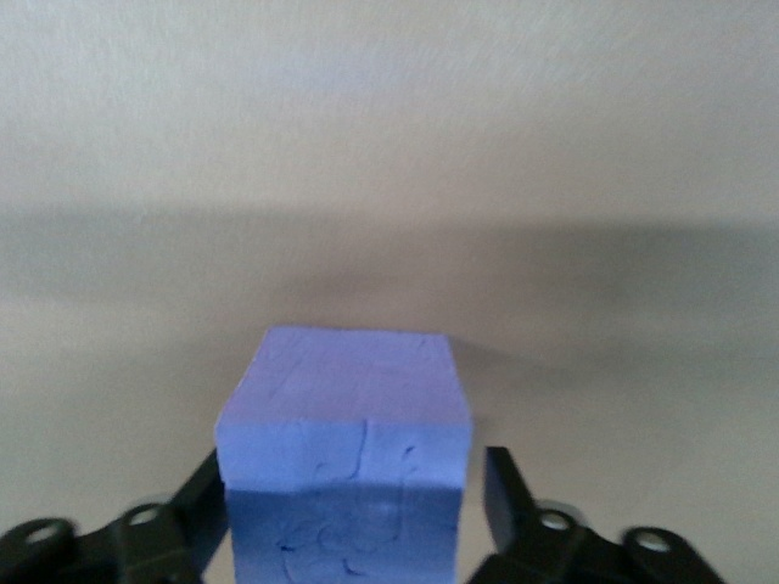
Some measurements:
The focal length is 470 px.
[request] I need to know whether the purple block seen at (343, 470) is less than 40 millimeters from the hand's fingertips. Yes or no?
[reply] No
